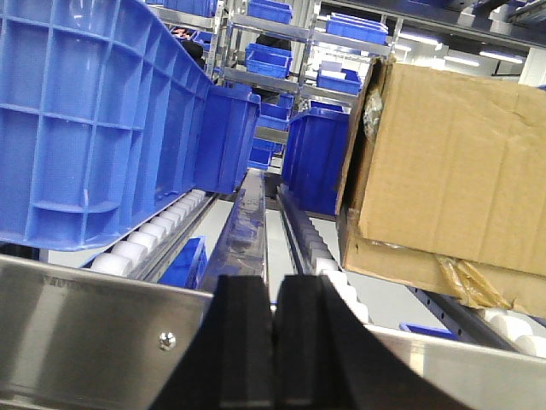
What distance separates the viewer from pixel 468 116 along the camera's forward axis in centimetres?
37.3

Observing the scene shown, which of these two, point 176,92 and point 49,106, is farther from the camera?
point 176,92

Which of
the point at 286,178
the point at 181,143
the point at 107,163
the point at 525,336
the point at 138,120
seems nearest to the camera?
the point at 107,163

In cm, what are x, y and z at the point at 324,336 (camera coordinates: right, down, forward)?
(1.0, 3.1, 8.9)

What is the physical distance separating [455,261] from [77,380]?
31.9 cm

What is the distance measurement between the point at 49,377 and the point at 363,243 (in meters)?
0.276

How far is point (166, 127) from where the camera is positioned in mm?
434

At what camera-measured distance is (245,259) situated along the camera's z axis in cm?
30.0

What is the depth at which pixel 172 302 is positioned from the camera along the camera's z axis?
0.201 meters

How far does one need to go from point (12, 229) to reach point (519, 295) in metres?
0.414

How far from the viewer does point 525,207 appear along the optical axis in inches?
14.82

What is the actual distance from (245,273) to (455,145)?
0.735 feet

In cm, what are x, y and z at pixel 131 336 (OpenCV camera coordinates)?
(-6.9, 7.0, 20.0)

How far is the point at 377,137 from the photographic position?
378 millimetres

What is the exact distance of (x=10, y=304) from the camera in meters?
0.197

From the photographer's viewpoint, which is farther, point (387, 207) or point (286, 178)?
point (286, 178)

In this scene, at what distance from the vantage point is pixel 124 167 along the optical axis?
0.304 m

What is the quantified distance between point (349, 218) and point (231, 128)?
1.147 ft

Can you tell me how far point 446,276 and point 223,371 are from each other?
352 mm

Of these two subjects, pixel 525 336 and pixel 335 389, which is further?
pixel 525 336

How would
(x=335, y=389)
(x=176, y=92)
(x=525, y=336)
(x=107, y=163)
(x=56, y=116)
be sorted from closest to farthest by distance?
1. (x=335, y=389)
2. (x=56, y=116)
3. (x=107, y=163)
4. (x=525, y=336)
5. (x=176, y=92)

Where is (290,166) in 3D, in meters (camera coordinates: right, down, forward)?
(0.034, -0.060, 1.022)

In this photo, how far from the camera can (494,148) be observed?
374mm
